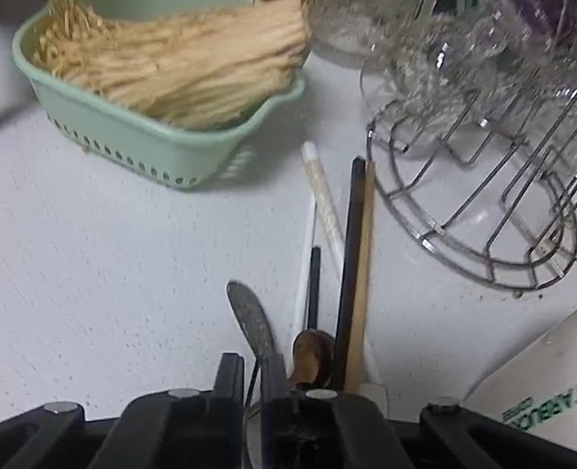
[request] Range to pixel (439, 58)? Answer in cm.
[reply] 29.5
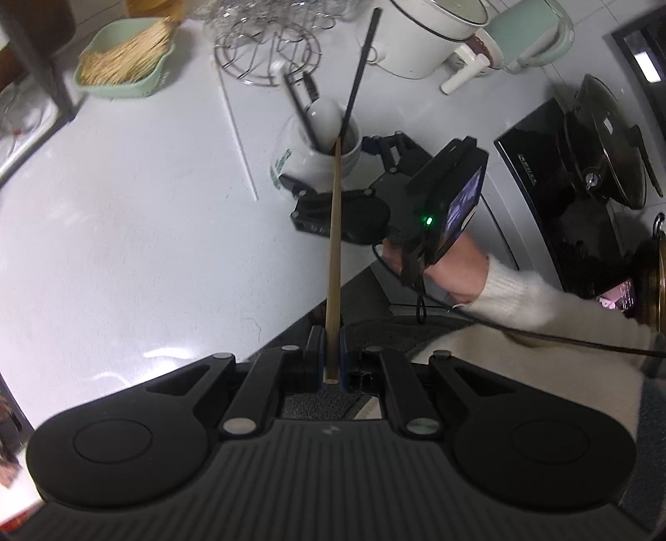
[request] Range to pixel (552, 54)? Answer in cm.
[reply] 43.6
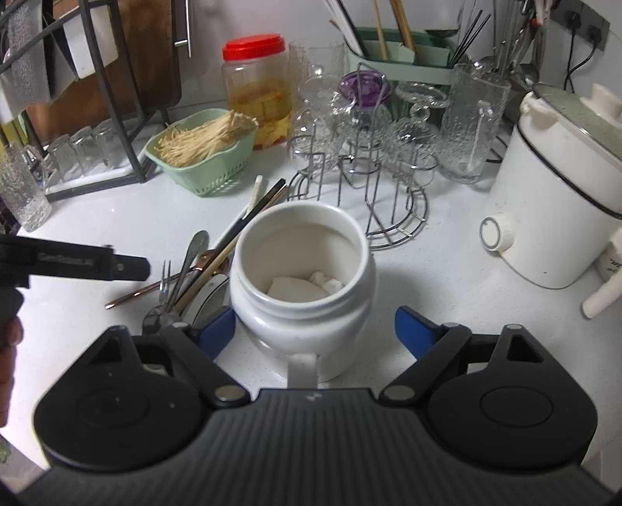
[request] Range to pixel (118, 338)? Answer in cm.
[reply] 6.9
